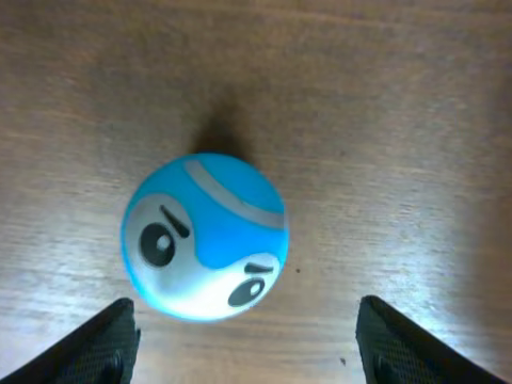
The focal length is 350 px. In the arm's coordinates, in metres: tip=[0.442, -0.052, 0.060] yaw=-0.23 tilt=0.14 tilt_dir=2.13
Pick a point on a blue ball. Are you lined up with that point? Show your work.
Blue ball: pixel (205, 239)
Where the gripper would land: (252, 289)
Gap right in the picture ≈ -0.013 m
Gap up in the picture ≈ 0.017 m
Picture right, in the arm's axes = (cos(yaw), sin(yaw)) = (cos(-0.23), sin(-0.23)) = (0.974, -0.228)
Picture up, in the arm's axes = (-sin(yaw), cos(yaw)) = (0.228, 0.974)
Move = gap right × picture right + gap up × picture up = -0.013 × (0.974, -0.228) + 0.017 × (0.228, 0.974) = (-0.009, 0.020) m
New position = tip + move = (0.442, -0.052) + (-0.009, 0.020) = (0.433, -0.032) m
Length of the move = √((-0.009)² + 0.020²) = 0.022 m
Lined up (within 0.02 m)? 0.022 ≥ 0.02, so no
